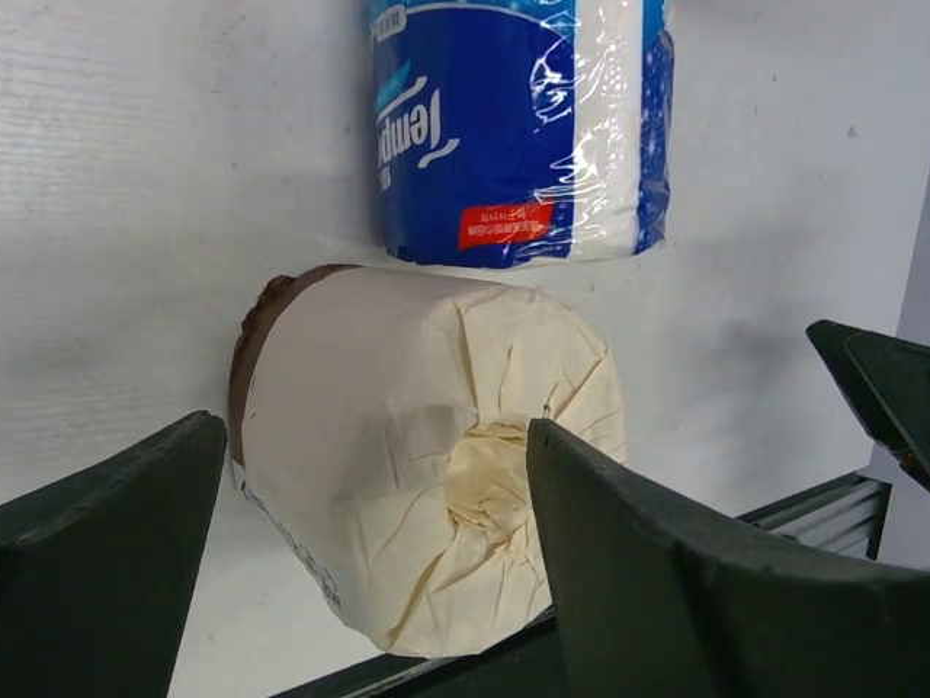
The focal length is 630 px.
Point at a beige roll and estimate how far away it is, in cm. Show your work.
Location: (407, 367)
Endpoints: (405, 653), (444, 277)
Apparent size = sqrt((444 - 405)^2 + (653 - 277)^2) = 378 px
Physical size ≈ 10.9 cm
Depth = focal length * physical size / apparent size = 630 * 10.9 / 378 = 18.2 cm
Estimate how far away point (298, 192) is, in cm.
25.7
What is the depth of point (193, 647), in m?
0.27
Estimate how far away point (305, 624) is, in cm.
30.3
